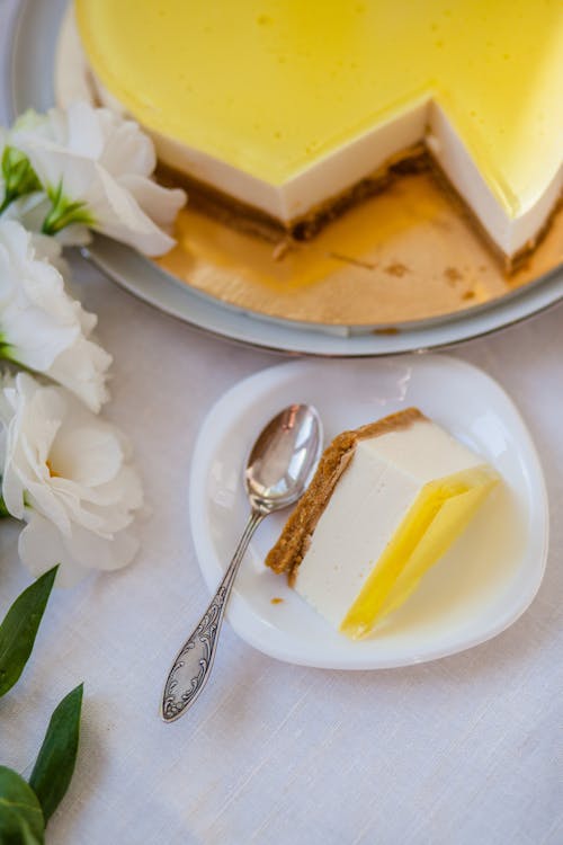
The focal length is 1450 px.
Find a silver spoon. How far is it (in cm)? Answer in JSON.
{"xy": [265, 497], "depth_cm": 57.5}
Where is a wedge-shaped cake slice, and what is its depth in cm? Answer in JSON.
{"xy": [378, 518], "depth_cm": 54.1}
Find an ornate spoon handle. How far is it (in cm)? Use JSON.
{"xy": [204, 639], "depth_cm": 54.8}
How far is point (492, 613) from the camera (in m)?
0.536
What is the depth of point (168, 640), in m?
0.565
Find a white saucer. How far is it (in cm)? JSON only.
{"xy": [453, 581], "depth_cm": 55.5}
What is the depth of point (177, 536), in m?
0.584
